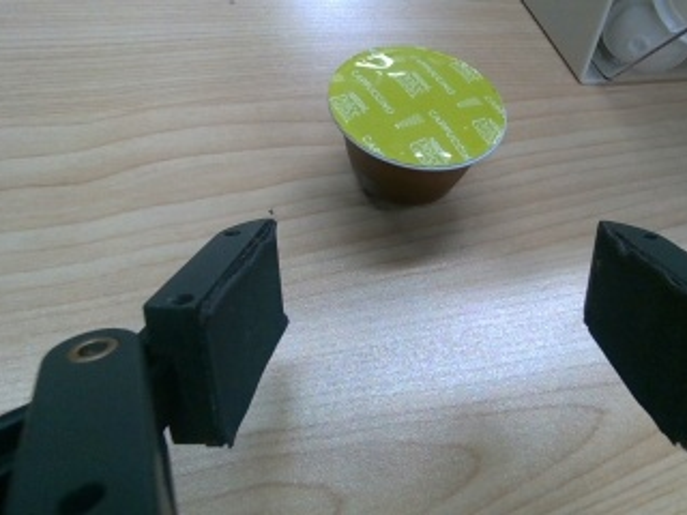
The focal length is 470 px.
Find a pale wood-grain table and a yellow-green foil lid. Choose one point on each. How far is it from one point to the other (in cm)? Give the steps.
Pale wood-grain table: at (112, 129), depth ≈ 16.1 cm
Yellow-green foil lid: at (417, 121), depth ≈ 13.3 cm
Gap in the image plane ≈ 10.6 cm
Depth gap = 16.1 - 13.3 = 2.8 cm
Total distance = √(gap in the image plane² + depth gap²) = √(10.6² + 2.8²) = 11.0 cm
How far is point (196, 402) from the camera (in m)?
0.073
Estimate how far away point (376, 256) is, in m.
0.150
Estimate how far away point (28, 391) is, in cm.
11.4
